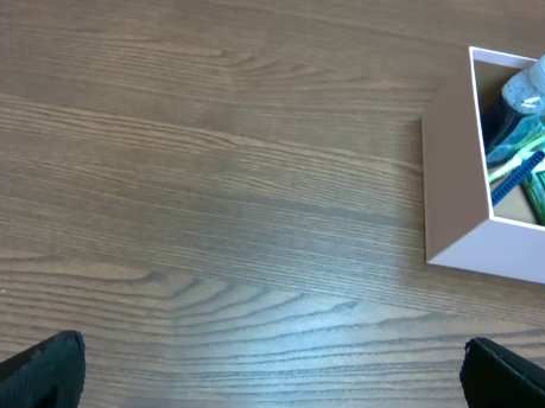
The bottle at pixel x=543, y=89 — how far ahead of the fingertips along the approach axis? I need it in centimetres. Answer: Roughly 27.5 centimetres ahead of the tips.
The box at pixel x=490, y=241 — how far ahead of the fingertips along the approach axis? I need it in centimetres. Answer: Roughly 19.7 centimetres ahead of the tips.
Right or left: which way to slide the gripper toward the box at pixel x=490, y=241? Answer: That's right.
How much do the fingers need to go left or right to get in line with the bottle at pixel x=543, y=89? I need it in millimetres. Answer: Roughly 232 millimetres to the right.
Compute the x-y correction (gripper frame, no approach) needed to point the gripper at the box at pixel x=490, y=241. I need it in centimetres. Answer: Shift 17.3 centimetres to the right and 8.3 centimetres down.
